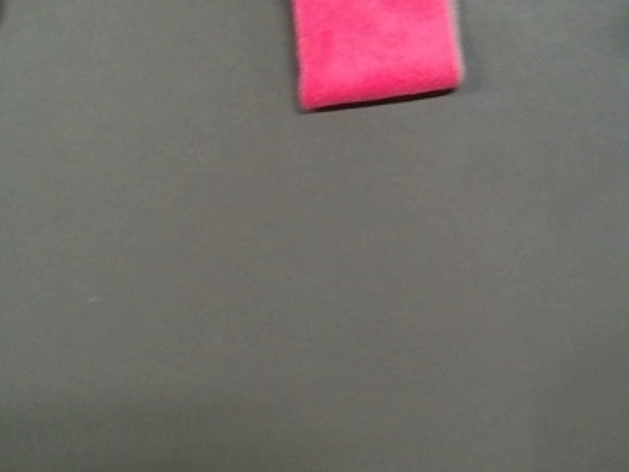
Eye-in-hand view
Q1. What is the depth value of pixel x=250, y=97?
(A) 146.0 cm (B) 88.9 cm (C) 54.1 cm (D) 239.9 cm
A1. (C)

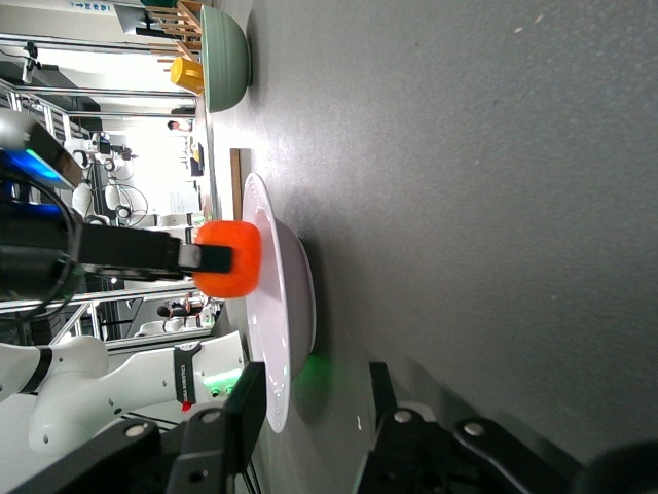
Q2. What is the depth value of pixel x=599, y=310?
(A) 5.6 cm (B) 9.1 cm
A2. (B)

